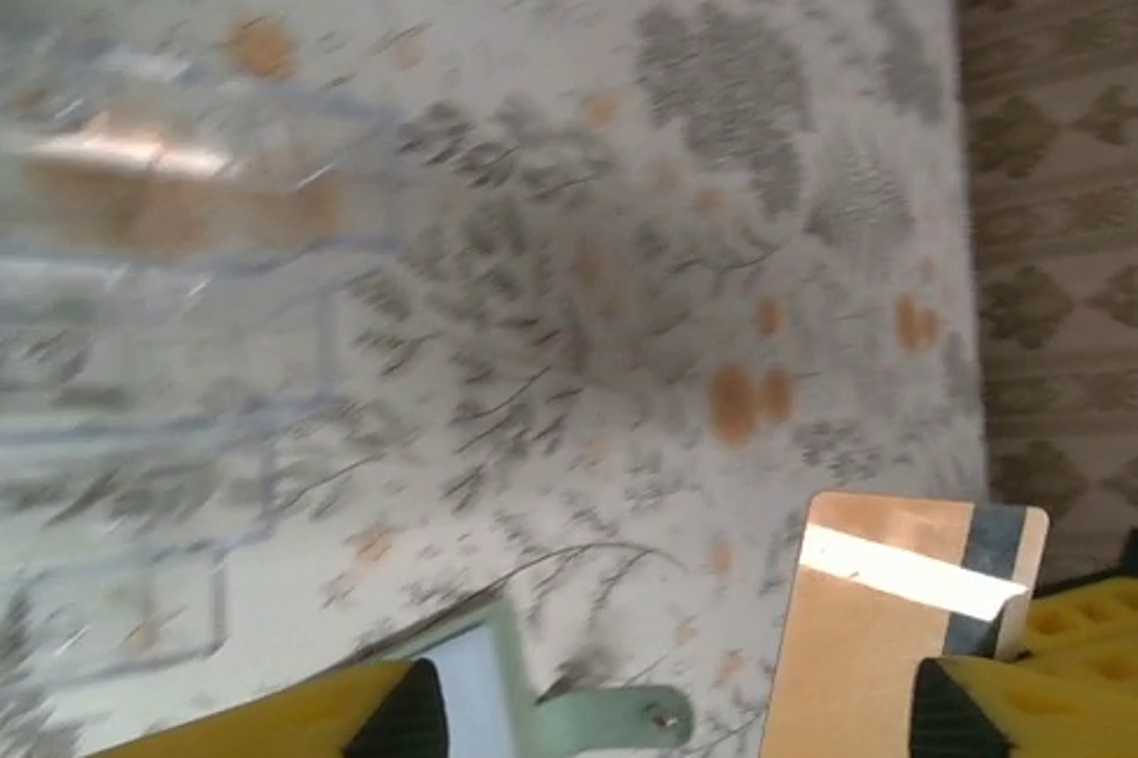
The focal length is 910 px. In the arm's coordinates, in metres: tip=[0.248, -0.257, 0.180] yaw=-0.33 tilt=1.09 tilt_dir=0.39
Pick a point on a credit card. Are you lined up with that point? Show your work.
Credit card: pixel (863, 717)
Spot straight below the gripper: (35, 621)
Offset right in the image ≈ 0.093 m
Offset up in the image ≈ -0.020 m
Image right, in the arm's axes = (cos(yaw), sin(yaw)) = (cos(-0.33), sin(-0.33)) = (0.946, -0.324)
Image up, in the arm's axes = (-sin(yaw), cos(yaw)) = (0.324, 0.946)
Move = offset right × image right + offset up × image up = 0.093 × (0.946, -0.324) + (-0.020) × (0.324, 0.946) = (0.081, -0.049) m
Goal = tip + move = (0.248, -0.257) + (0.081, -0.049) = (0.329, -0.306) m
Distance to move = √(0.081² + (-0.049)²) = 0.095 m
Lined up (within 0.02 m)? 0.095 ≥ 0.02, so no
